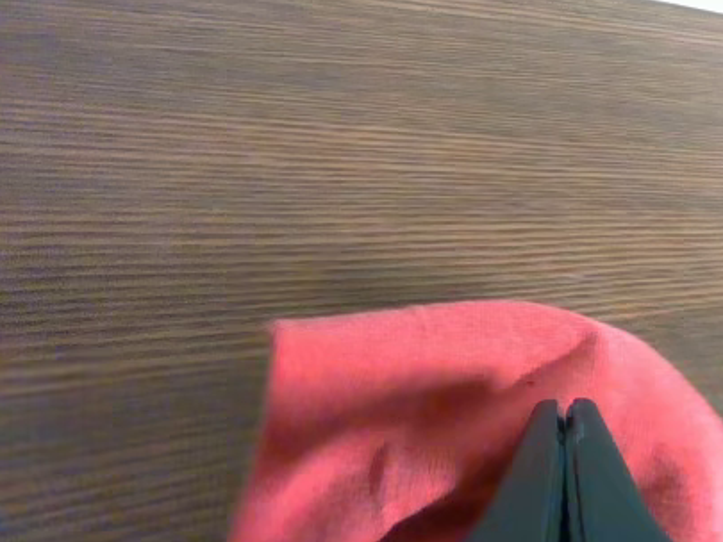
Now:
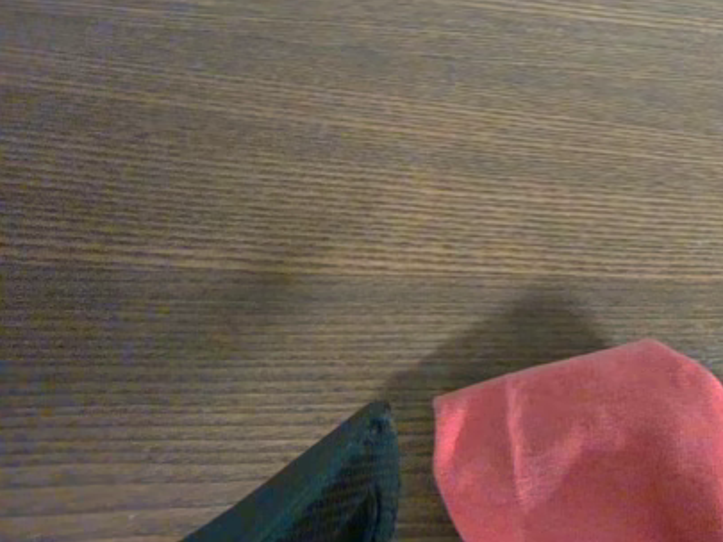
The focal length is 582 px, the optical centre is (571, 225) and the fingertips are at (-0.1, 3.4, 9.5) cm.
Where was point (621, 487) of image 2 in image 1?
out of view
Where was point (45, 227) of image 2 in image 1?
out of view
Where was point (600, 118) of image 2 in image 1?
[430, 127]
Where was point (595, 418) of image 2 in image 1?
out of view
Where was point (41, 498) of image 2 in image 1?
out of view
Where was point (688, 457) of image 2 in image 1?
out of view
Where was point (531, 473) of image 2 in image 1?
out of view
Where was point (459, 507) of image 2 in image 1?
out of view
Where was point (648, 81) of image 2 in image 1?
[487, 80]
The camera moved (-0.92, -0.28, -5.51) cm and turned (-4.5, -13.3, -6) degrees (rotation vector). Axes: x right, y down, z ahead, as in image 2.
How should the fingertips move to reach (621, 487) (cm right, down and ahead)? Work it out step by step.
Same point in image 1: out of view, so can't triangulate
Depth by eye ≈ 14.9 cm
Right of the camera = (x − centre x) × depth / focal length = (621 − 571) × 14.9 / 582 = 1.3 cm
Down from the camera = (y − centre y) × depth / focal length = (487 − 225) × 14.9 / 582 = 6.7 cm
Offset = (right, down, depth) − fingertips = (1.3, 6.7, 14.9) − (-0.1, 3.4, 9.5) = (1.4, 3.3, 5.4) cm
Would closing now pinch that exact spot? no
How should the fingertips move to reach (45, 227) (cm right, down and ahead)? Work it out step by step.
Same point in image 1: out of view, so can't triangulate
Depth by eye ≈ 16.8 cm
Right of the camera ≈ -15.4 cm
Down from the camera ≈ 0.1 cm
Offset = (right, down, depth) − fingertips = (-15.4, 0.1, 16.8) − (-0.1, 3.4, 9.5) = (-15.3, -3.3, 7.3) cm
Would closing now pinch that exact spot? no
